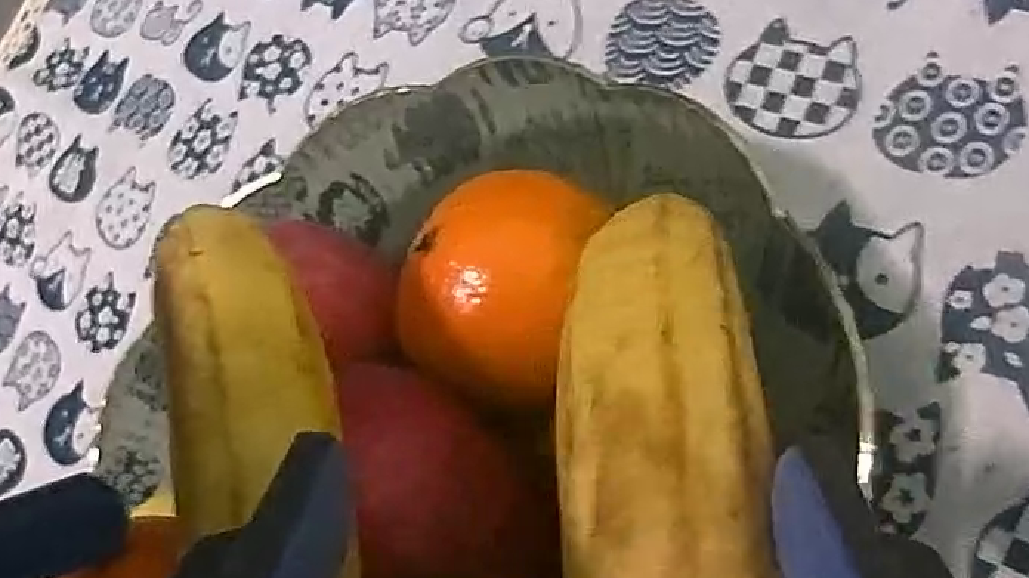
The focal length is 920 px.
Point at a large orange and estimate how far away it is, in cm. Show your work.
Location: (485, 277)
Edges: (460, 390), (526, 170)
Span in the image = √((526 - 460)² + (390 - 170)²) = 230 px
Real span ≈ 5.4 cm
Distance from the camera = focal length · real span / span in the image = 920 · 5.4 / 230 = 21.6 cm
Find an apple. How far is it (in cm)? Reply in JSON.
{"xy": [451, 503], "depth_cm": 18.0}
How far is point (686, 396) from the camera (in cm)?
13.2
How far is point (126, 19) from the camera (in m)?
0.441
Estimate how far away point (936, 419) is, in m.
0.181
